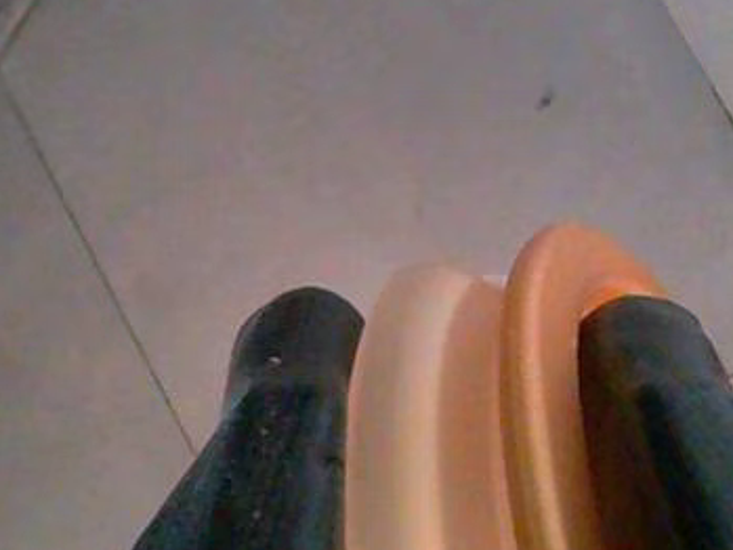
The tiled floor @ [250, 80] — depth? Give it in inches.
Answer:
27.5 inches
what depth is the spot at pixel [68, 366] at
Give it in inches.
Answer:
28.7 inches
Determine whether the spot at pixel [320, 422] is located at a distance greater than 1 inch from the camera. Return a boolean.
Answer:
True
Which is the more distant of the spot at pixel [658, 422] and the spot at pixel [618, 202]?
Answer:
The spot at pixel [618, 202]
